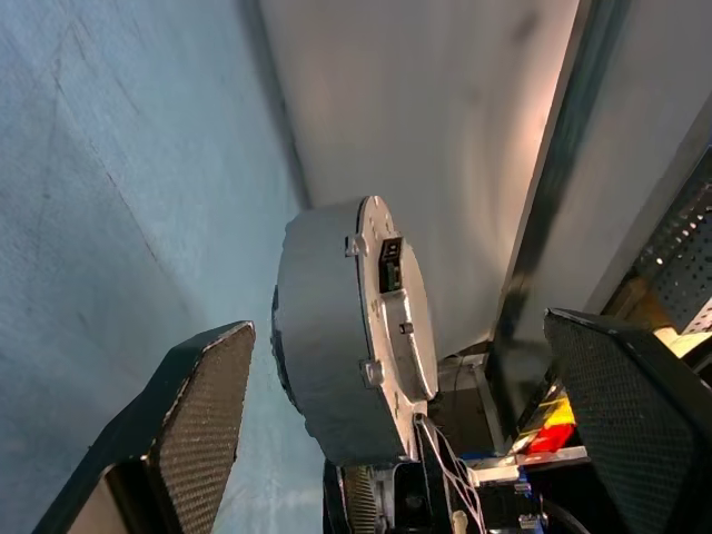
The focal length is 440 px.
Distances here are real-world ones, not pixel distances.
Measure how far point <21, 176> and point <83, 319> are from each other. Answer: 0.053 metres
For point <83, 319> and point <142, 28>, which is farther from the camera? Answer: point <142, 28>
depth from camera for point <486, 241> Answer: 0.829 metres
Which is closer: point <166, 442>, point <377, 411>? Answer: point <166, 442>
How far away from the viewer does point <395, 418> sit? Answer: 0.108 metres
Tell me how far it is between point <142, 28> and point <486, 241>. Answer: 0.702 metres
